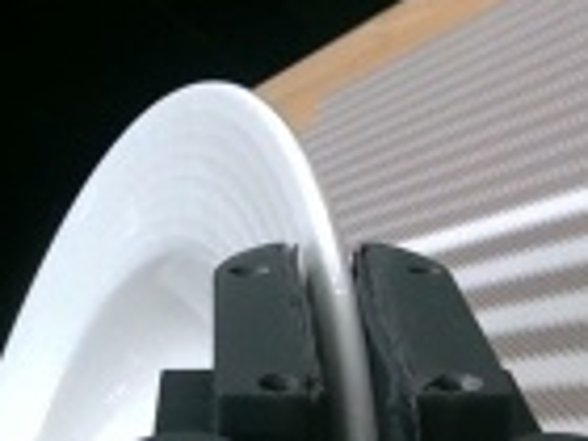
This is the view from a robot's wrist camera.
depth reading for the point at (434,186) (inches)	15
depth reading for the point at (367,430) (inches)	3
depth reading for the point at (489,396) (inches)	3
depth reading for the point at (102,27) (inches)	56
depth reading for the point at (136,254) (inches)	8
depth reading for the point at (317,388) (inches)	3
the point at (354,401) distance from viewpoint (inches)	3
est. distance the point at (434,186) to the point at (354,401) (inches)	12
